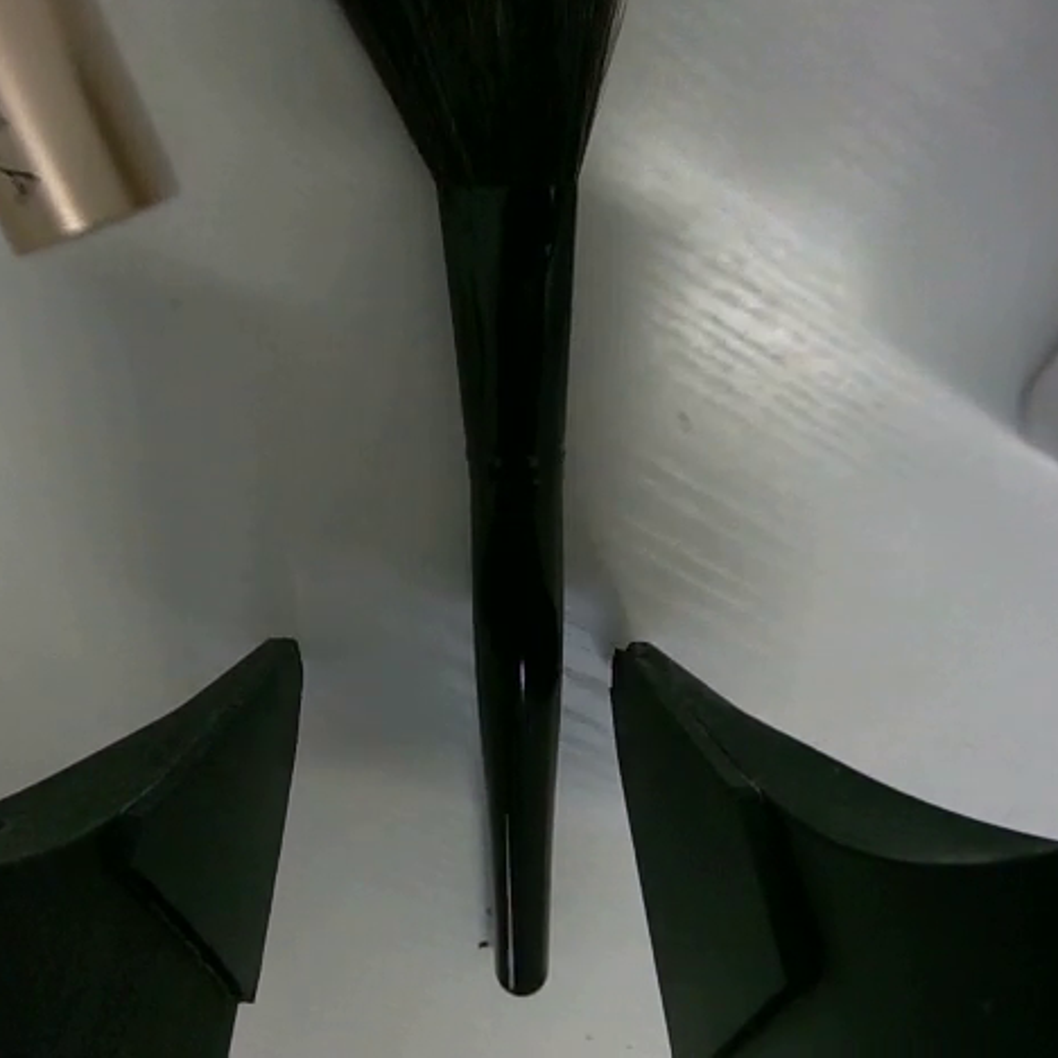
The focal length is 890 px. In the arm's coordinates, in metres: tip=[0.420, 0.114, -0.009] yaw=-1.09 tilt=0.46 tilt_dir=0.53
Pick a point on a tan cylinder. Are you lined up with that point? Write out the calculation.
Tan cylinder: pixel (19, 109)
Where the gripper would land: (454, 643)
Gap right in the picture ≈ -0.050 m
Gap up in the picture ≈ 0.083 m
Picture right, in the arm's axes = (cos(yaw), sin(yaw)) = (cos(-1.09), sin(-1.09)) = (0.462, -0.887)
Picture up, in the arm's axes = (-sin(yaw), cos(yaw)) = (0.887, 0.462)
Move = gap right · picture right + gap up · picture up = -0.050 · (0.462, -0.887) + 0.083 · (0.887, 0.462) = (0.051, 0.083) m
New position = tip + move = (0.420, 0.114) + (0.051, 0.083) = (0.471, 0.197) m
Length of the move = √(0.051² + 0.083²) = 0.097 m
Lined up (within 0.02 m)? 0.097 ≥ 0.02, so no
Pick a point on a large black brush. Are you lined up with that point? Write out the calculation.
Large black brush: pixel (503, 423)
Where the gripper would land: (454, 643)
Gap right in the picture ≈ 0.007 m
Gap up in the picture ≈ 0.041 m
Picture right, in the arm's axes = (cos(yaw), sin(yaw)) = (cos(-1.09), sin(-1.09)) = (0.462, -0.887)
Picture up, in the arm's axes = (-sin(yaw), cos(yaw)) = (0.887, 0.462)
Move = gap right · picture right + gap up · picture up = 0.007 · (0.462, -0.887) + 0.041 · (0.887, 0.462) = (0.040, 0.013) m
New position = tip + move = (0.420, 0.114) + (0.040, 0.013) = (0.460, 0.127) m
Length of the move = √(0.040² + 0.013²) = 0.042 m
Lined up (within 0.02 m)? 0.042 ≥ 0.02, so no
